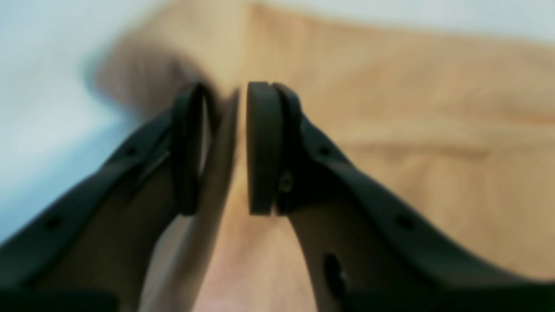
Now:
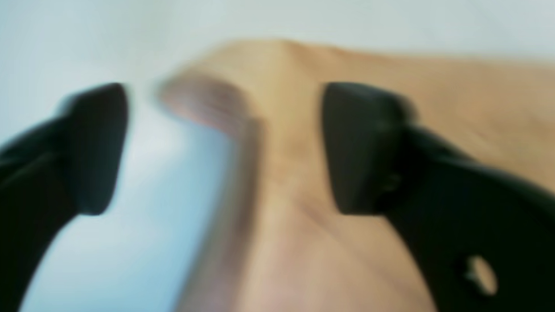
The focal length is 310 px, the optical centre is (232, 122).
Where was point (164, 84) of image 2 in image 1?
[97, 51]
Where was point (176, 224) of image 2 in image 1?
hidden
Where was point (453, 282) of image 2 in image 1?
on the gripper
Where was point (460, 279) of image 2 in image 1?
on the gripper
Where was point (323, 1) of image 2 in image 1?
out of view
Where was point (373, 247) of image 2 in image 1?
hidden
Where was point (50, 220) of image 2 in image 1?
on the gripper
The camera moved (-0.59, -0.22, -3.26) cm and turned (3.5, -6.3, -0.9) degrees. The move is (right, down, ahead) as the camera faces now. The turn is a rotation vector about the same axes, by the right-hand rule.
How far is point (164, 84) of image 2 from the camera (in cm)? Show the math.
In image 1: (97, 51)
Lens distortion: small
Without the rotation = (97, 51) rotated by (-3.5, 6.3, 0.9) degrees = (138, 71)
Shift in x = 138 - 164 = -26 px
Pixels from centre = 138 - 232 = -94 px
Depth = (focal length × move right - pixels from centre × move ahead) / shift = (310 × (-0.59) - (-94) × (-3.26)) / (-26) = (-182.9 - 306.44) / (-26) = -489.34 / (-26) = 18.8 cm
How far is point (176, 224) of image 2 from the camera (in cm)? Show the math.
In image 1: hidden, so can't triangulate
Estimated depth ≈ 15.5 cm
